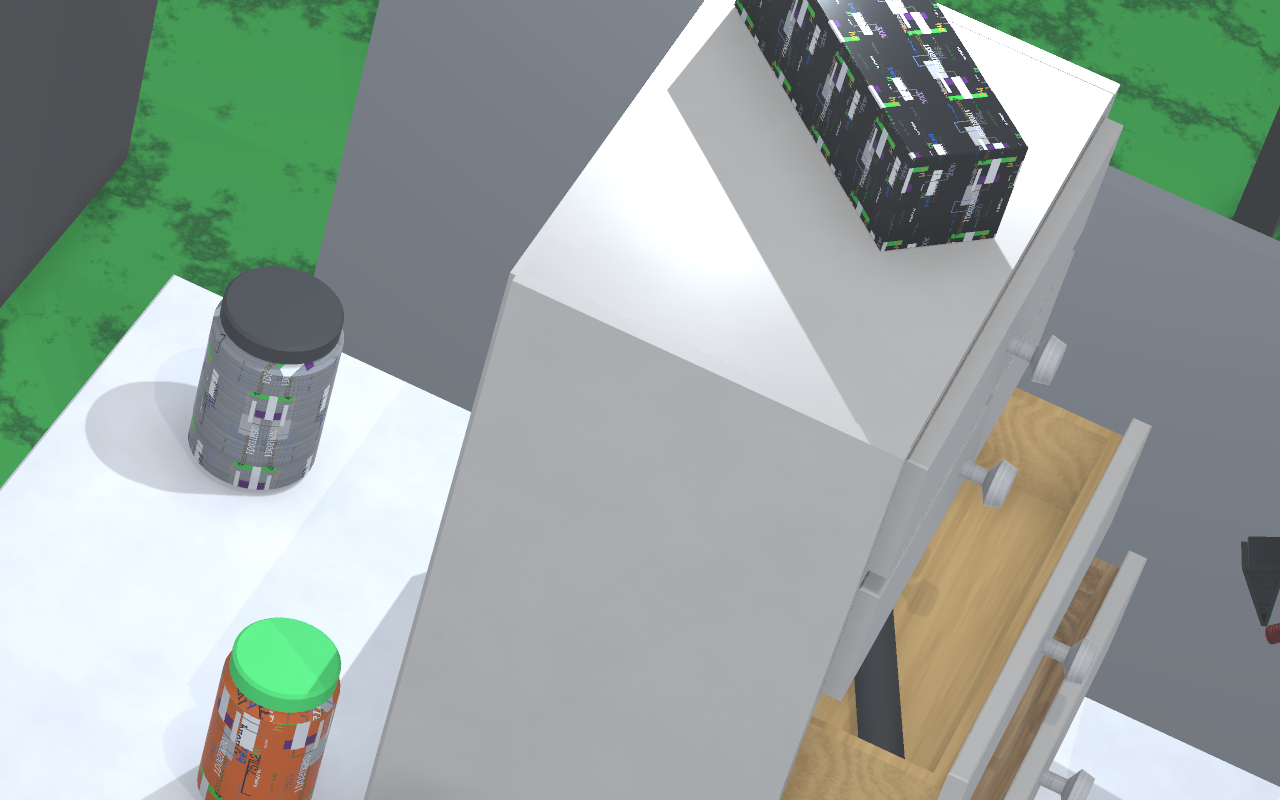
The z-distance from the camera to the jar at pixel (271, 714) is 2.64 m.
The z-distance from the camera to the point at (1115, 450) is 2.71 m.
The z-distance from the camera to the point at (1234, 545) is 3.28 m.
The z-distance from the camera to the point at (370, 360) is 3.50 m.
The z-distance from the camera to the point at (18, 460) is 4.10 m.
